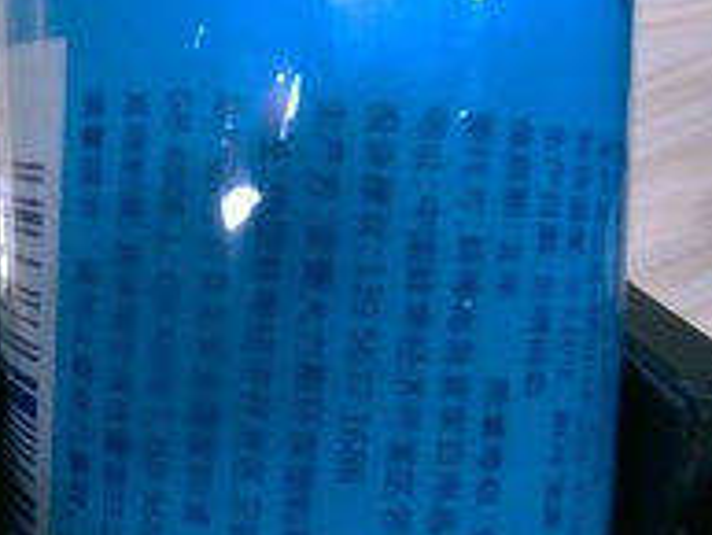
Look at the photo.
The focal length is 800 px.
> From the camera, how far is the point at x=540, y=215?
66 mm
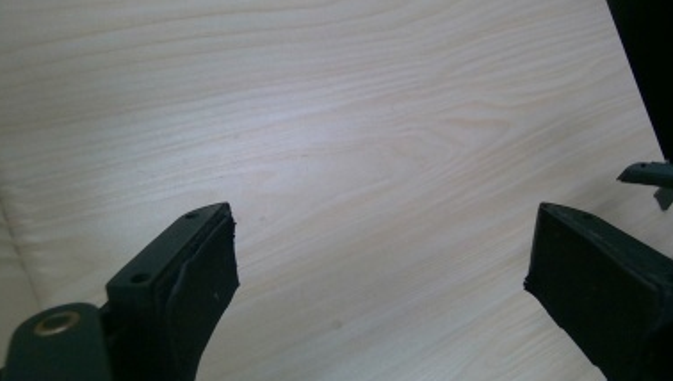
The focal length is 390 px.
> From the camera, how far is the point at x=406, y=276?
276 mm
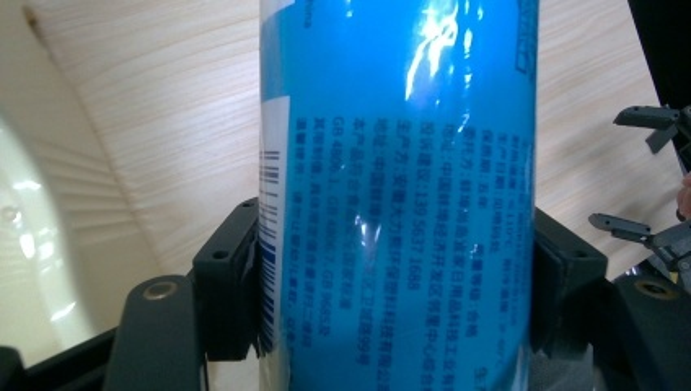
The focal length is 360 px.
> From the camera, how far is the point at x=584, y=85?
370 mm
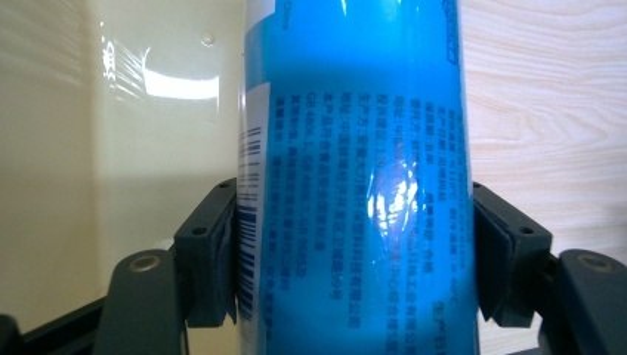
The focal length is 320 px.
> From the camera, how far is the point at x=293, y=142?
65 mm
